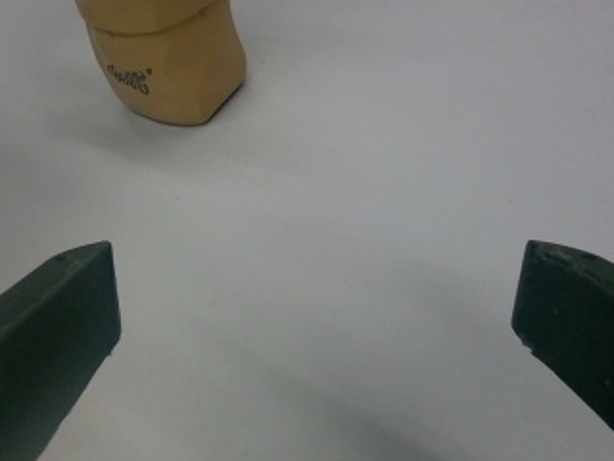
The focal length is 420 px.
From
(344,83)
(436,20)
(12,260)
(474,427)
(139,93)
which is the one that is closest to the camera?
(474,427)

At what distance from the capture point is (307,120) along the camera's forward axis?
227mm

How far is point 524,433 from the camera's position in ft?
0.436

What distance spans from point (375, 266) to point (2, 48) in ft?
1.166

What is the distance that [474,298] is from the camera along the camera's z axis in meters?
0.160

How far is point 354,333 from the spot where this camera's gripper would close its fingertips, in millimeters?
56

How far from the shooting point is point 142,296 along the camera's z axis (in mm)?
174

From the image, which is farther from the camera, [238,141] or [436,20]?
[436,20]

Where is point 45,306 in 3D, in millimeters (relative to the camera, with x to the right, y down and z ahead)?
(-42, 12, 64)

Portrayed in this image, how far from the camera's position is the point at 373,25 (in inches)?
10.75

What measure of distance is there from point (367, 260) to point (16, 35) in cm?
36.1

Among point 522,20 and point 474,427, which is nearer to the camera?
point 474,427

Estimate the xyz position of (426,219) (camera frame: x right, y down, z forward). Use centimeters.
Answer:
(5.1, -0.5, 18.2)

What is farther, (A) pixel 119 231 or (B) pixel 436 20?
(B) pixel 436 20

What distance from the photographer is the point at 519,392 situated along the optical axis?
0.458ft

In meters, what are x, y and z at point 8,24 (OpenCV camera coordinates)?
(-0.265, -0.183, 0.348)

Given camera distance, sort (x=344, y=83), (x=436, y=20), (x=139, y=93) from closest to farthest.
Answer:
(x=139, y=93) → (x=344, y=83) → (x=436, y=20)

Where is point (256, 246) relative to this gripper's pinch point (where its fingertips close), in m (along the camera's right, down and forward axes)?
(-0.023, 0.001, 0.070)

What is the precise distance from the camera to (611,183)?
18.3 cm

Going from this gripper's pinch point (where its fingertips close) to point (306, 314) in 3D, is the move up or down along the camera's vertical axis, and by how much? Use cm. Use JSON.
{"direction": "down", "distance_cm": 2.6}

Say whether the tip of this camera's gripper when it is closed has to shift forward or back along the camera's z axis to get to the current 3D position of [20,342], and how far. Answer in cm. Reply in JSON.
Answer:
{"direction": "back", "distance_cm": 5.4}

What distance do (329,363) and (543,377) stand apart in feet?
0.229

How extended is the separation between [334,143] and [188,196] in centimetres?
7.9

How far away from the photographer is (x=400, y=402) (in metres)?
0.141

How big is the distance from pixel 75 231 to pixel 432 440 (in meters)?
0.180

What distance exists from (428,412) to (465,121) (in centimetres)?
14.0

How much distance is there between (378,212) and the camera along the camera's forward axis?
0.187m
